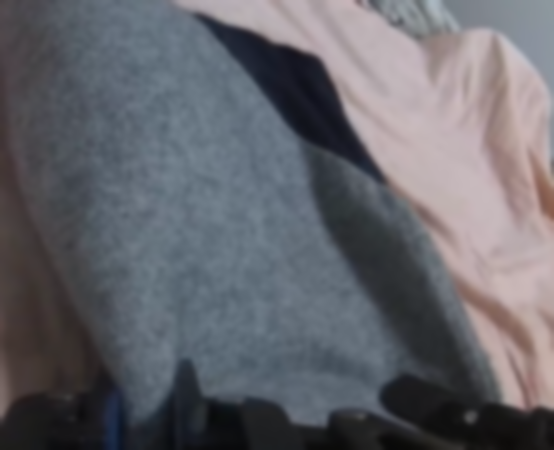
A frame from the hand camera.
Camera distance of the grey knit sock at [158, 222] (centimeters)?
Looking through the camera, the grey knit sock at [158, 222] is about 16.1 cm away.
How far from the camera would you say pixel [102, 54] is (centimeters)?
Along the camera's viewing axis, pixel [102, 54] is 18.8 cm out.
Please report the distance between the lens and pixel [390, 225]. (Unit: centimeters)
The camera sees pixel [390, 225] at a depth of 26.6 cm.
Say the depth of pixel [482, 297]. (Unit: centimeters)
The z-distance from the camera to pixel [482, 297] is 39.1 cm.
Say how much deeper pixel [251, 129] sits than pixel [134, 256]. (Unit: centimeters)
The camera's distance to pixel [251, 129] is greater than its distance to pixel [134, 256] by 11.1 cm.
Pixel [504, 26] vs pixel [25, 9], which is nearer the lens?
Of pixel [504, 26] and pixel [25, 9], nearest the camera position is pixel [25, 9].
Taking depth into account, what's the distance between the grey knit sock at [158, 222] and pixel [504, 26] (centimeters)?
The segment joining the grey knit sock at [158, 222] and pixel [504, 26] has a length of 232.0 cm.
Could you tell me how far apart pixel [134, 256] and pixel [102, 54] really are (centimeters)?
The segment joining pixel [134, 256] and pixel [102, 54] has a length of 8.8 cm.
